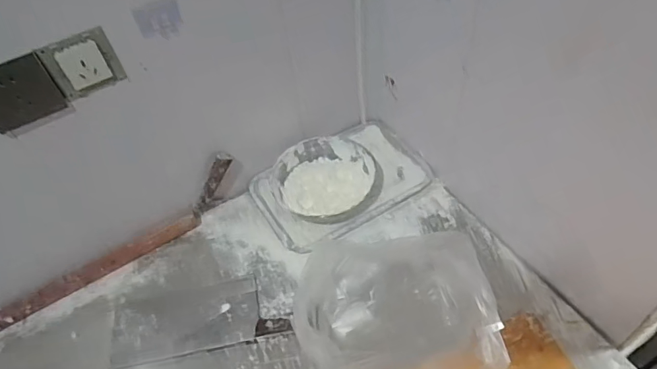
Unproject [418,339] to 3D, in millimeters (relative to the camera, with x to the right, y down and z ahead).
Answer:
(132, 227, 693)

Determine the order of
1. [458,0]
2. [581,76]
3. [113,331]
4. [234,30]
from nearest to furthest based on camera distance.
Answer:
[581,76] < [458,0] < [113,331] < [234,30]

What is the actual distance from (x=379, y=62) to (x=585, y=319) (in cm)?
49.5

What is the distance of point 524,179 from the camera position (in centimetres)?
65.1

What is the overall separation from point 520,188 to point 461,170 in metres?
0.11

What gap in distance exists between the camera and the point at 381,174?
83.8 centimetres

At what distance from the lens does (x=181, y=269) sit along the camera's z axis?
752 millimetres

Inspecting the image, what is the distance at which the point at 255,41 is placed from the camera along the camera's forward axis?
80.2 centimetres

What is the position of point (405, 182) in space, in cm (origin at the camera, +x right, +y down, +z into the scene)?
(13.5, -0.4, 83.2)

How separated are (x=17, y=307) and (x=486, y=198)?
719 millimetres

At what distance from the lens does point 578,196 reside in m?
0.59

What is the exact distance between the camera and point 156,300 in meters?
0.72

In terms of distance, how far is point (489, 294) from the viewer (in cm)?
49.3

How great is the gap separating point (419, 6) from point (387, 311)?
426 millimetres

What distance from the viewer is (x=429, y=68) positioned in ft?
2.29

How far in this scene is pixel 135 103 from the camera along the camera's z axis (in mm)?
756

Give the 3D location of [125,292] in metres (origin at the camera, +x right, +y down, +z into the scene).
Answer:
(-0.312, 0.166, 0.727)

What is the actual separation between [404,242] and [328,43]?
0.38m

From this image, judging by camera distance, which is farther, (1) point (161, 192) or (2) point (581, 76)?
(1) point (161, 192)

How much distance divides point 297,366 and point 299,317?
10.4 cm

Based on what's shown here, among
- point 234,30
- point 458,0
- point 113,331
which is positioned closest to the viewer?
point 458,0

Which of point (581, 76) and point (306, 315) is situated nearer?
point (581, 76)

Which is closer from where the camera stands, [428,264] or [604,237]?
[604,237]
